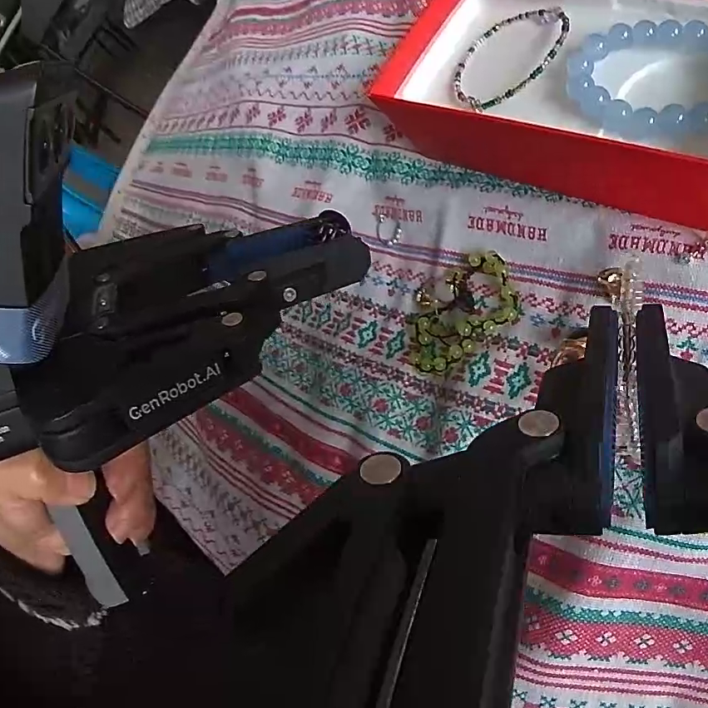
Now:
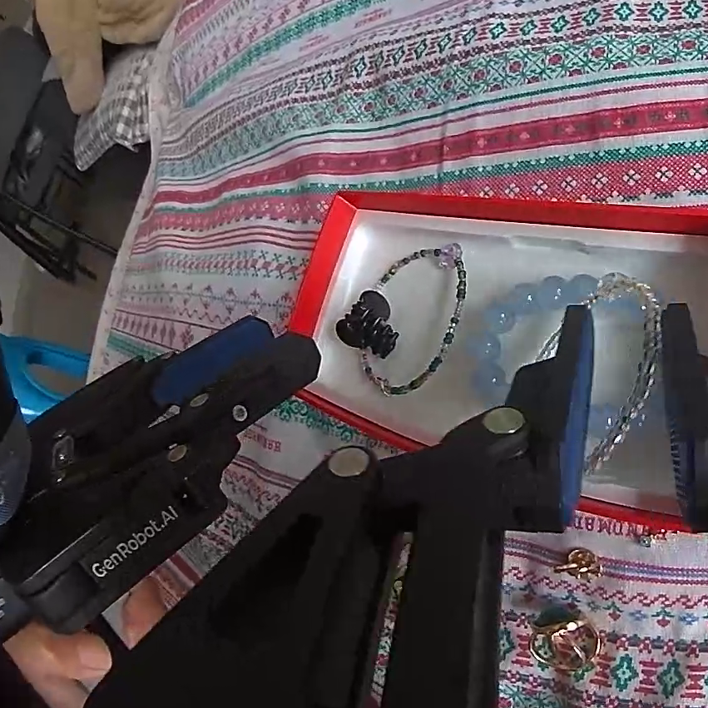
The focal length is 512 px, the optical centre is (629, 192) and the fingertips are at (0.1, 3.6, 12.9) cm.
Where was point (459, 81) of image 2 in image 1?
out of view
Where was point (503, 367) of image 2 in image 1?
[593, 80]
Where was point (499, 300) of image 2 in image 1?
[598, 33]
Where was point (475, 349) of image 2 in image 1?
[572, 66]
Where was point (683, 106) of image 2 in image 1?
out of view
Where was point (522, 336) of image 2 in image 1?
[613, 67]
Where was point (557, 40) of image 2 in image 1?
out of view
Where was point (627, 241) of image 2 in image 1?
out of view
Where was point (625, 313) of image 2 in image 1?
[701, 53]
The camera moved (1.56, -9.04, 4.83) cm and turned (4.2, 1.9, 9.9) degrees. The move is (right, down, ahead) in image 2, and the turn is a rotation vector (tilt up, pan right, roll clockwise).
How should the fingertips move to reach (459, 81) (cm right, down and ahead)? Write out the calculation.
In image 1: out of view, so can't triangulate
Estimated depth ≈ 27.5 cm
Right of the camera ≈ -9.7 cm
Down from the camera ≈ -6.3 cm
Offset = (right, down, depth) - fingertips = (-9.7, -6.3, 27.5) - (0.1, 3.6, 12.9) = (-9.8, -9.9, 14.6) cm
Is that point where the fingertips would close? no
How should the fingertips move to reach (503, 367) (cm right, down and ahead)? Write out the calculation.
In image 1: (593, 80)
Lens distortion: small
Without the rotation = (593, 80) rotated by (-4.2, -1.9, -9.9) degrees = (561, 127)
Parallax in y = 127 - 367 = -240 px
Pixels from centre = 127 - 192 = -65 px
Depth = (focal length · move down - pixels from centre · move ahead) / parallax = (512 · (-9.04) - (-65) · 4.83) / (-240) = (-4628.48 - (-313.95)) / (-240) = -4314.53 / (-240) = 18.0 cm
Right of the camera ≈ -4.7 cm
Down from the camera ≈ 6.6 cm
Offset = (right, down, depth) - fingertips = (-4.7, 6.6, 18.0) - (0.1, 3.6, 12.9) = (-4.8, 3.0, 5.1) cm
Is that point where the fingertips would close? no
